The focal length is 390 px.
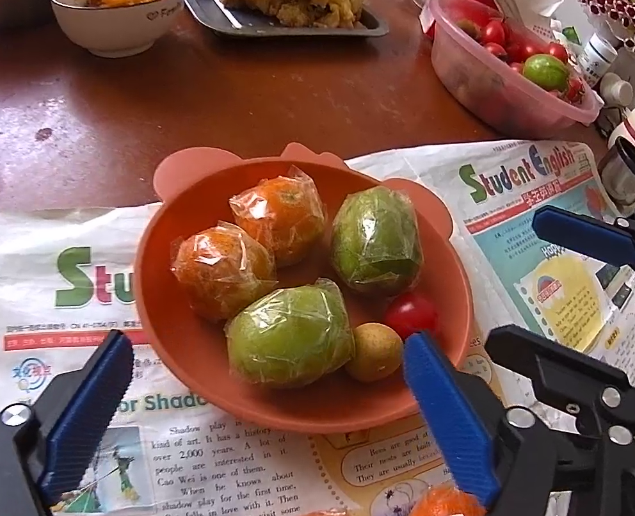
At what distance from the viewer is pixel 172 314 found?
5.94 inches

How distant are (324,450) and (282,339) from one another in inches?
2.39

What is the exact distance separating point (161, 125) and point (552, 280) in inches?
11.54

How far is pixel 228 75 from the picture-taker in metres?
0.277

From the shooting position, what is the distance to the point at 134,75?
9.87 inches

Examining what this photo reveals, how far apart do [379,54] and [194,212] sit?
0.285 m

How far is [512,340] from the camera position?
119mm

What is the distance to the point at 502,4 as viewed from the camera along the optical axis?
375 mm

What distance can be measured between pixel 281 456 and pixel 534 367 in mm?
104

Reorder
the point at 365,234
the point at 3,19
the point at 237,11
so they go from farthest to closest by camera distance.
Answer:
the point at 237,11
the point at 3,19
the point at 365,234

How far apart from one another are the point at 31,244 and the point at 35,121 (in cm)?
10.8

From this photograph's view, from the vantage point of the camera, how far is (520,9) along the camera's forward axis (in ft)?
1.221

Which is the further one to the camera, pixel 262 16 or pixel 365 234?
pixel 262 16

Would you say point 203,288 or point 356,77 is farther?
point 356,77

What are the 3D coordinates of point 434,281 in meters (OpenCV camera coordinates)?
(0.061, 0.012, 0.201)

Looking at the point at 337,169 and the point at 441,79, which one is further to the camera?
the point at 441,79

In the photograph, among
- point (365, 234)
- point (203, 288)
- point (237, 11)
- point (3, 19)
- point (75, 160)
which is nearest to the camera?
point (203, 288)

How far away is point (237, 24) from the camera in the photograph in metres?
0.326

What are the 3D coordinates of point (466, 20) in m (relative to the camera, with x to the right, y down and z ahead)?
(0.182, -0.268, 0.374)

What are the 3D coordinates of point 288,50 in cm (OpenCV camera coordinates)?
(-2.2, -18.6, 31.9)

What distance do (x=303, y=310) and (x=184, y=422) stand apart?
0.068 meters

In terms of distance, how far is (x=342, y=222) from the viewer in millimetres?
184

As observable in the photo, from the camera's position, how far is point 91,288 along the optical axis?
0.159 meters
